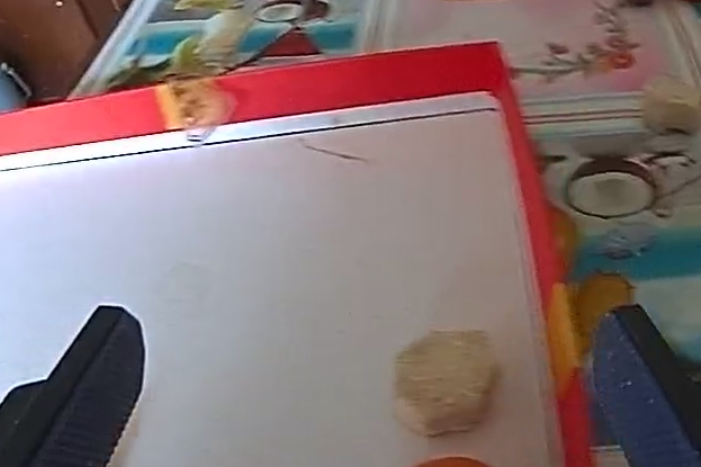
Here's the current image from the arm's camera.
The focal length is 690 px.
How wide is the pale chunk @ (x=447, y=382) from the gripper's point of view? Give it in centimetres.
About 2.5 centimetres across.

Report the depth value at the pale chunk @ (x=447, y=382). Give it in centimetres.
15.6 centimetres, roughly.

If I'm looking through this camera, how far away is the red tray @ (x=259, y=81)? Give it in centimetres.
Estimated at 25.8 centimetres.

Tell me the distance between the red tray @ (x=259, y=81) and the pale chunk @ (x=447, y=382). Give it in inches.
Looks like 5.6 inches.

